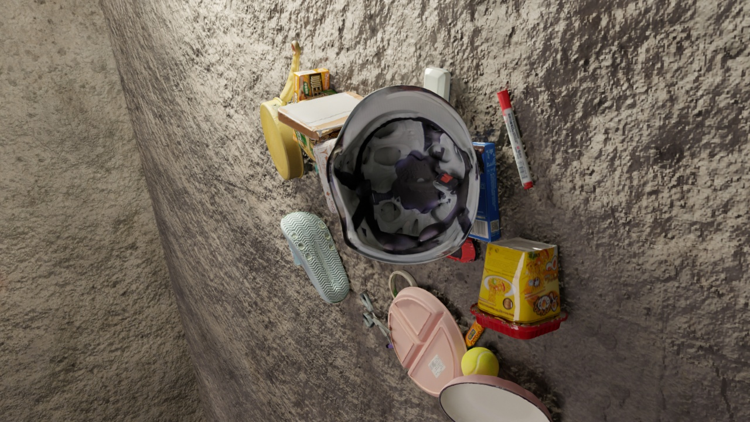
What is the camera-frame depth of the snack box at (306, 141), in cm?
111.1
